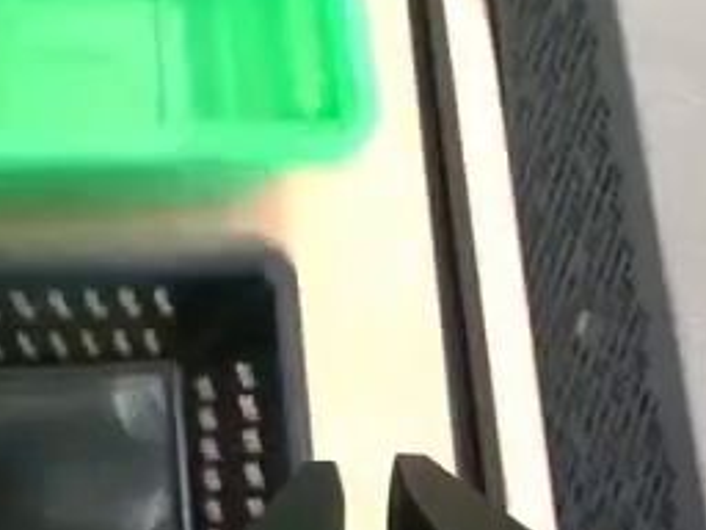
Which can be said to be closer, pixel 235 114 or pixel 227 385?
pixel 227 385

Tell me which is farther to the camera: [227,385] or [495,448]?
[495,448]

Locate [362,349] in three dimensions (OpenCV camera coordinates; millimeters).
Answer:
(2, 23, 239)

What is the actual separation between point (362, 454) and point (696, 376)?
1.25 m

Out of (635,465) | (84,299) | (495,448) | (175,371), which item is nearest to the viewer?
(84,299)

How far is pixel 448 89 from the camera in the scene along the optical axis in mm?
287

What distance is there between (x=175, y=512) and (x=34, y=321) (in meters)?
0.06

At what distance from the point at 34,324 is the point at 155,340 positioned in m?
0.03

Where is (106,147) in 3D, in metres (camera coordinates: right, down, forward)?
(-0.046, -0.021, 0.163)

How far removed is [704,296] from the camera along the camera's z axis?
1411mm

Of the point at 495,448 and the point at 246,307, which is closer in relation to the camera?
the point at 246,307

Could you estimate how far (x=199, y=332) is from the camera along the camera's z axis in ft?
0.63

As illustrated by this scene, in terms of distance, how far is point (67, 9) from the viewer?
0.796ft

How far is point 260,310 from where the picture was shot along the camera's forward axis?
175mm

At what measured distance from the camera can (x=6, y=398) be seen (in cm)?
19.6

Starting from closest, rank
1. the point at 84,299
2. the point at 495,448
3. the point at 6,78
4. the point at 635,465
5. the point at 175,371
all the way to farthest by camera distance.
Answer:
the point at 84,299, the point at 175,371, the point at 6,78, the point at 495,448, the point at 635,465

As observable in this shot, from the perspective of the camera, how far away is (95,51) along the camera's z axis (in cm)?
24.1

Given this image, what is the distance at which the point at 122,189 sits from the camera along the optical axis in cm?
19.7

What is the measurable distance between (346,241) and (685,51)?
1.43 meters

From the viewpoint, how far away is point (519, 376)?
0.942ft

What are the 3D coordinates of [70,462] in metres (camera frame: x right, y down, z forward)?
(-0.066, 0.045, 0.197)

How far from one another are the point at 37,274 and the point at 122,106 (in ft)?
0.29

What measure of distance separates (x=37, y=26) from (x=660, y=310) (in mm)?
510
